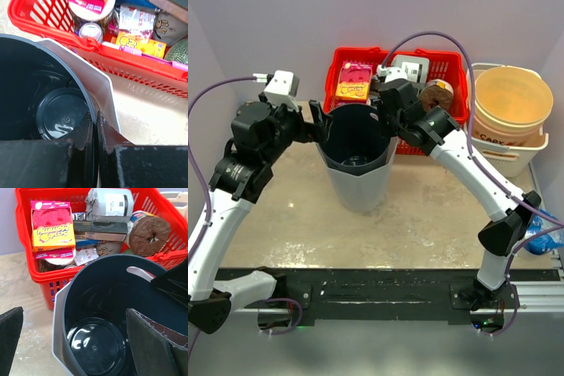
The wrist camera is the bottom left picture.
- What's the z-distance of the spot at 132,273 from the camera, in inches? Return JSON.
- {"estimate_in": 12.0}
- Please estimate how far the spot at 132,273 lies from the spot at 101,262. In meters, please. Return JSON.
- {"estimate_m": 0.065}
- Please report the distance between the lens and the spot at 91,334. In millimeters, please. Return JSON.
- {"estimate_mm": 404}
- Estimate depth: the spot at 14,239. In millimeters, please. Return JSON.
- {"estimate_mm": 603}
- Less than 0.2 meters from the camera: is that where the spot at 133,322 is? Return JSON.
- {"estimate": true}
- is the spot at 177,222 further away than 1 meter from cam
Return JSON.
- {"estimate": false}
